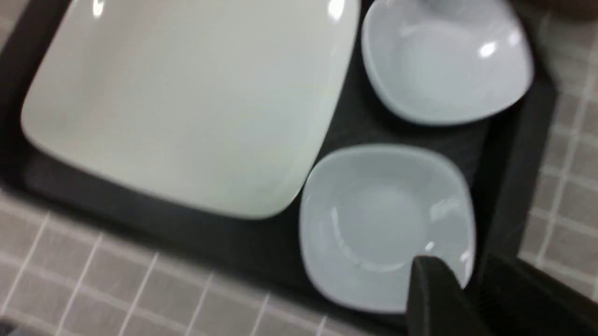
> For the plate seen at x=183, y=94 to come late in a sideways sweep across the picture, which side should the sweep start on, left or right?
Right.
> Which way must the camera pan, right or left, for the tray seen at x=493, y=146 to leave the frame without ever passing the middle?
Left.
